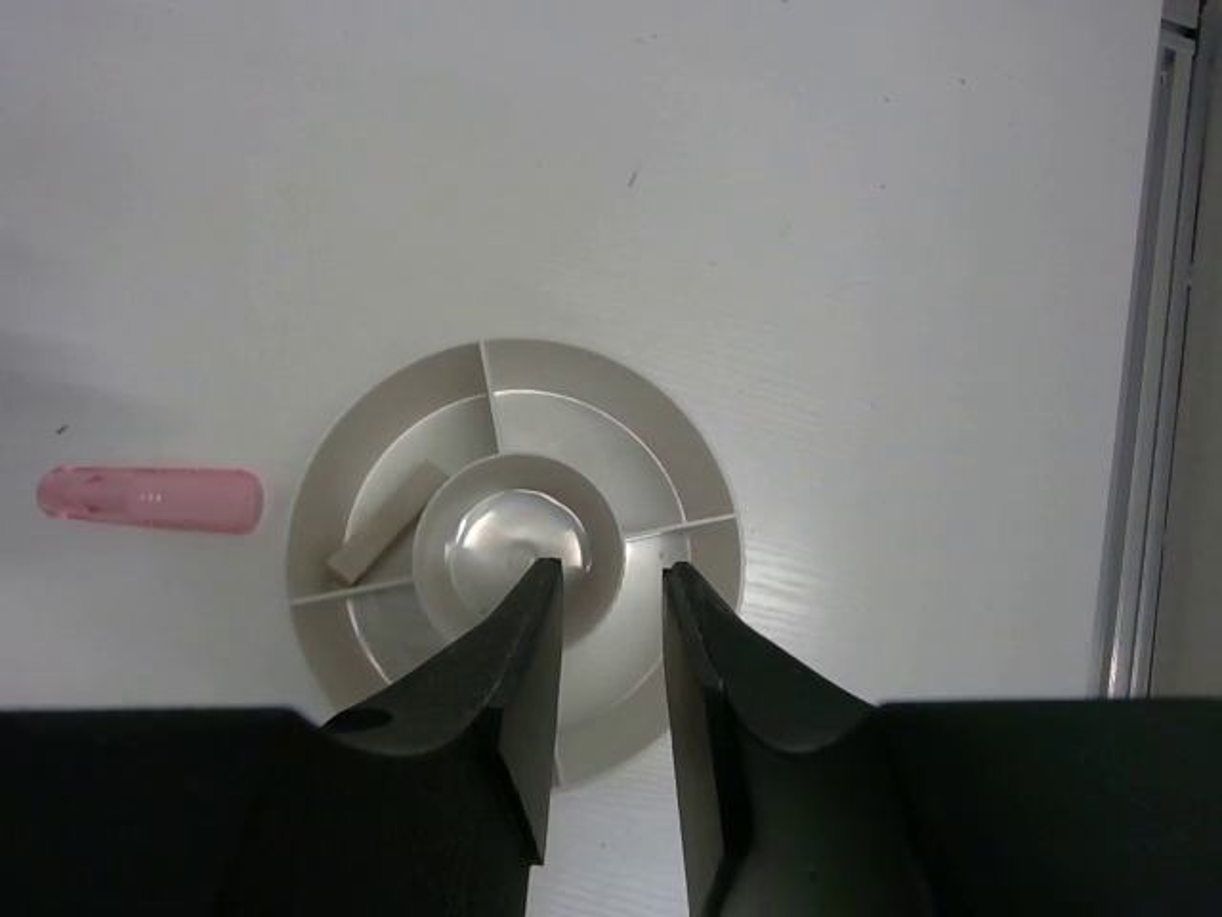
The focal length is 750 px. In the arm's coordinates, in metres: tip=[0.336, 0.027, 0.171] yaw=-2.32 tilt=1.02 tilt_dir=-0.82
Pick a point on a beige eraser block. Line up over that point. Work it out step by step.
Beige eraser block: pixel (382, 526)
Spot straight below the gripper: (584, 580)
Gap right in the picture ≈ -0.065 m
Gap up in the picture ≈ 0.019 m
Picture right, in the arm's axes = (cos(yaw), sin(yaw)) = (cos(-2.32), sin(-2.32)) = (-0.681, -0.732)
Picture up, in the arm's axes = (-sin(yaw), cos(yaw)) = (0.732, -0.681)
Move = gap right · picture right + gap up · picture up = -0.065 · (-0.681, -0.732) + 0.019 · (0.732, -0.681) = (0.058, 0.035) m
Goal = tip + move = (0.336, 0.027) + (0.058, 0.035) = (0.394, 0.062) m
Length of the move = √(0.058² + 0.035²) = 0.068 m
Lined up before moving (within 0.02 m)? 0.068 ≥ 0.02, so no
